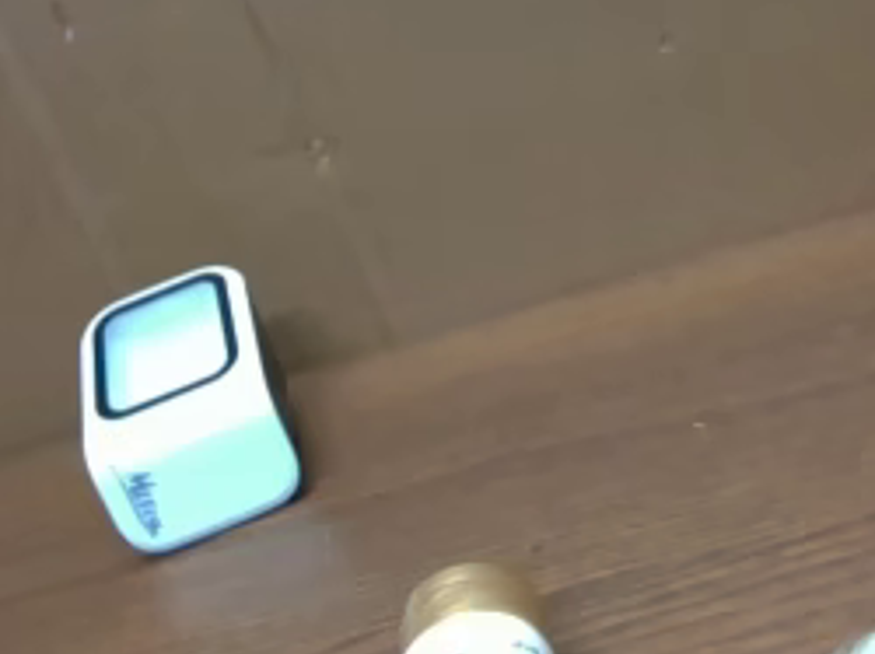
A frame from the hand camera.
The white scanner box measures 3.6 inches across.
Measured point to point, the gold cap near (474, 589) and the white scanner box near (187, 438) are 8.7 inches apart.
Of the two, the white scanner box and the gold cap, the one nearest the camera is the gold cap.
